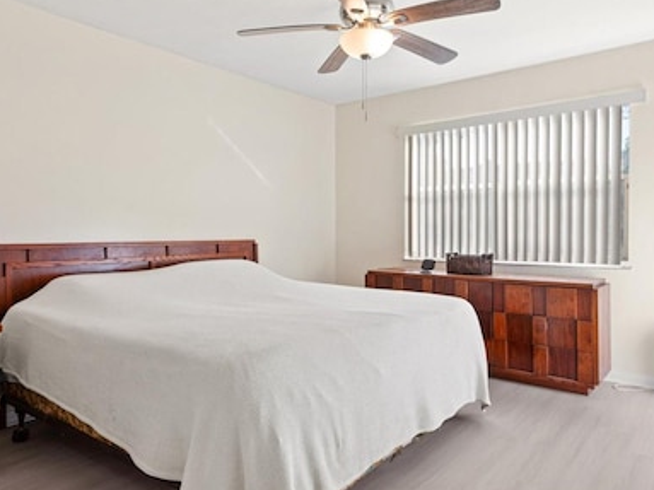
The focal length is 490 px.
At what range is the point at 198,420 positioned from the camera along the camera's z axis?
5.60 ft

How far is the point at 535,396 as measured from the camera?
139 inches

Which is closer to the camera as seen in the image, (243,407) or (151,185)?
(243,407)

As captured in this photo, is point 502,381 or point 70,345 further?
point 502,381

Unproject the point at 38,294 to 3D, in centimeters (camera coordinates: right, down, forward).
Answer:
(-173, 29, 294)

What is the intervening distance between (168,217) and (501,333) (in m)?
2.78

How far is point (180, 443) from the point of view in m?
1.80

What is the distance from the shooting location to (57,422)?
2522 millimetres

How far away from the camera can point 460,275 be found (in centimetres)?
413

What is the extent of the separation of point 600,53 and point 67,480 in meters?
4.52

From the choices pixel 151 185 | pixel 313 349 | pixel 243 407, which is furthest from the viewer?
pixel 151 185

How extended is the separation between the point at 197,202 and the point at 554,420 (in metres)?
3.05

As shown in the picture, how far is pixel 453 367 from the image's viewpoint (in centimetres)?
281

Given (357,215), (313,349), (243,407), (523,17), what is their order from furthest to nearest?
(357,215), (523,17), (313,349), (243,407)

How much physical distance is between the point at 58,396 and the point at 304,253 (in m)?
3.07

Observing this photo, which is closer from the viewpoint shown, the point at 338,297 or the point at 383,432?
the point at 383,432

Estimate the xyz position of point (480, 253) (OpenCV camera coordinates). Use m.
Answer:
(1.43, 0.08, 4.57)

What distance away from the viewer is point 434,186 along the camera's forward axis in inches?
190

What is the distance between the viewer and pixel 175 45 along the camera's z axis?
3666mm

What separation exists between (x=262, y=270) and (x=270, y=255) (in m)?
0.95

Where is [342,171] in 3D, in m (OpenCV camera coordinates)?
(0.17, -0.83, 5.50)

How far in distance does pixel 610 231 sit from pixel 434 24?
212cm

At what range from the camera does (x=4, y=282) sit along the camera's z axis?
2.93 m
